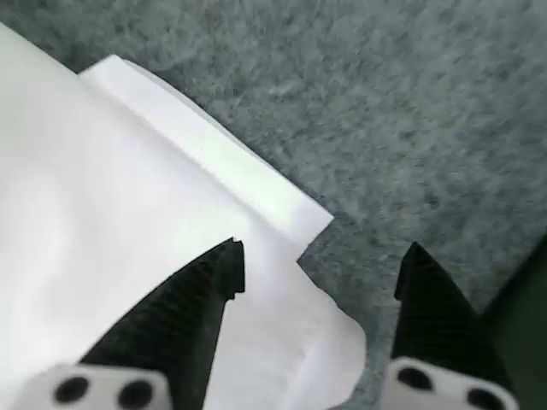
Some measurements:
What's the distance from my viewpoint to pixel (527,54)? 15.4 cm.
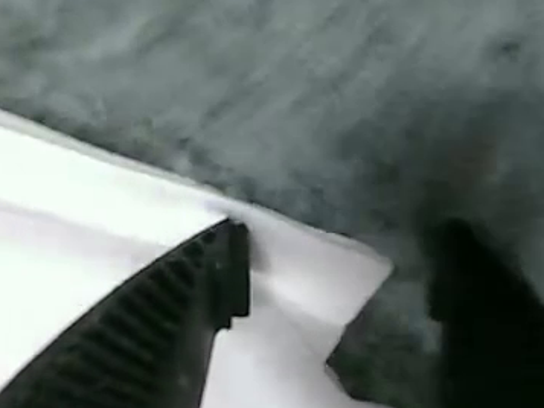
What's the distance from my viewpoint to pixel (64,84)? 10.7 cm.
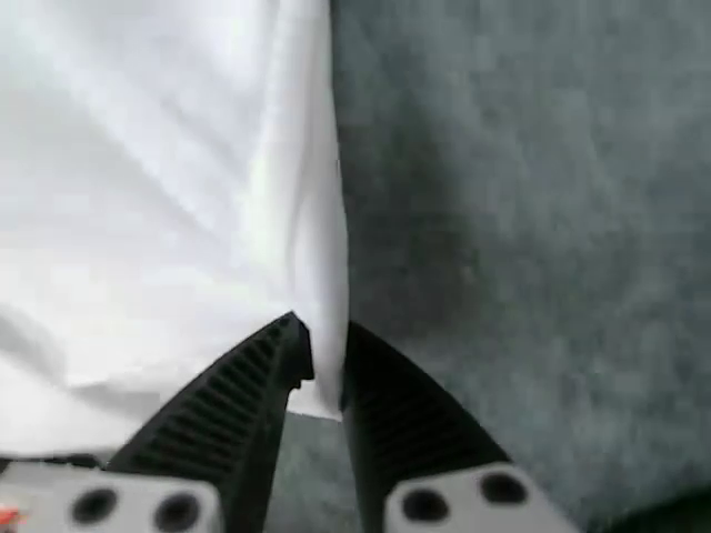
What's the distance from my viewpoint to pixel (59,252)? 14.2 cm.
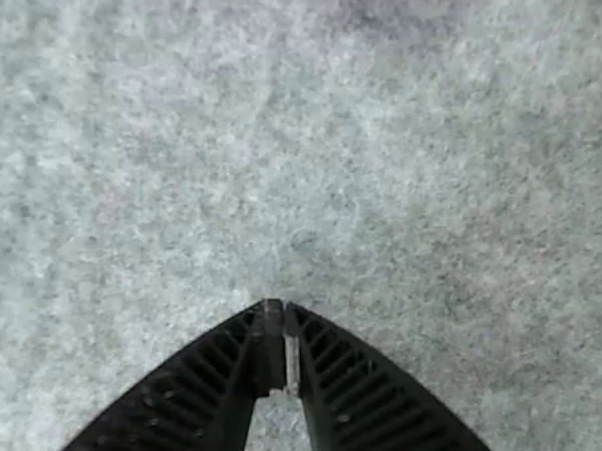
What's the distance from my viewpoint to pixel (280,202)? 12.0 cm.
